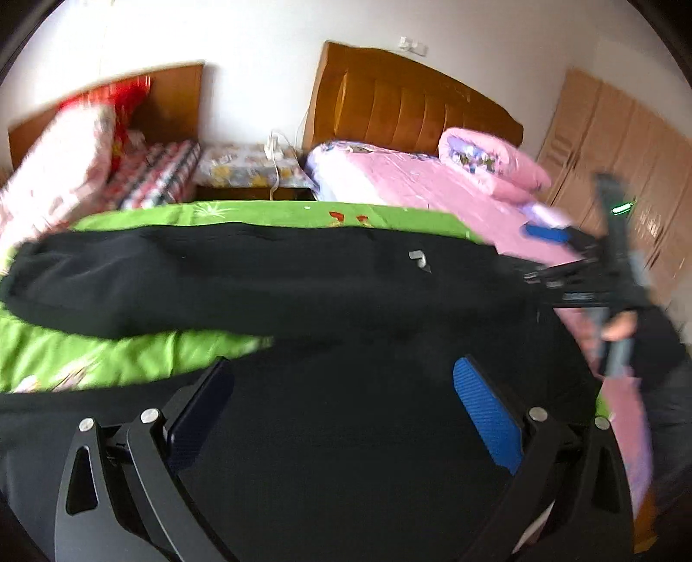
Depth order question: does pixel [362, 84] come after pixel [363, 392] going away from the camera? Answer yes or no.

yes

How far is the nightstand from me, looking through this camera in inches?

40.6

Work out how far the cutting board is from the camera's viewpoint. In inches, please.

cutting board not visible

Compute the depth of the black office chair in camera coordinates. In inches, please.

not in frame

what is distance of pixel [318, 71] to the camera
In inches, please.

43.3

Depth to the small silver logo, please. In inches, please.

14.9

